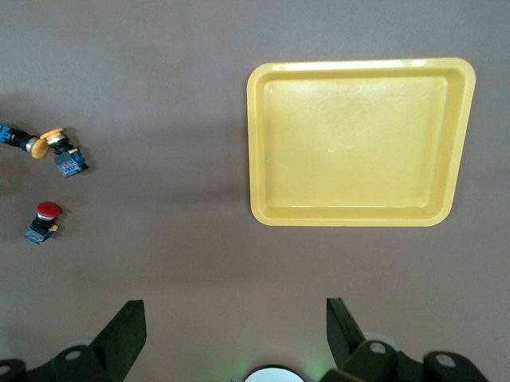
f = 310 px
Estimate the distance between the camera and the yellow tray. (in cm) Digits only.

50.5

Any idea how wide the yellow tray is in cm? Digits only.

33.0

